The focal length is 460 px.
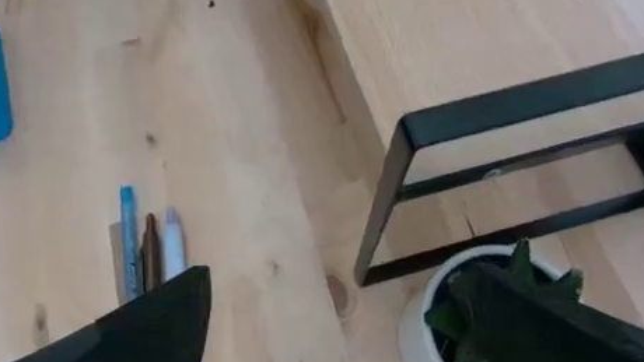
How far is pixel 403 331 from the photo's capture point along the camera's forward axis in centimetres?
26.1

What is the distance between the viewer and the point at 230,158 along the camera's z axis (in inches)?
12.72

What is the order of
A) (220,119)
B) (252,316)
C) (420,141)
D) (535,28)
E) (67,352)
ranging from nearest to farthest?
(67,352) < (420,141) < (535,28) < (252,316) < (220,119)

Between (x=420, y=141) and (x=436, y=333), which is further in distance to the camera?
(x=436, y=333)

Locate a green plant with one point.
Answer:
(476, 334)

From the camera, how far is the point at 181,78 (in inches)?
13.86

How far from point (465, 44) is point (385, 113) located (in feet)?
0.143

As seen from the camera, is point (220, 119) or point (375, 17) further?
point (220, 119)

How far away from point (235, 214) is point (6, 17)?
28.0 centimetres

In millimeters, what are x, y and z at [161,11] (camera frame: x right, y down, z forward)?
(-135, -142, 381)

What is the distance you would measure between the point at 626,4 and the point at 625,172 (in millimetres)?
172

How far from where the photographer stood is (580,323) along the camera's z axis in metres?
0.074

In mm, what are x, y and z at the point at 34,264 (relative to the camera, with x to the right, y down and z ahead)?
(-193, 56, 289)

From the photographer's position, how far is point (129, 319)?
0.072 metres

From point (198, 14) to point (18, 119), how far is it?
164 millimetres

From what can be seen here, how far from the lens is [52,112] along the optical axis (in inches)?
13.38

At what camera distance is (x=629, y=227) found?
11.89 inches

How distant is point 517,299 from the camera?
0.087 metres
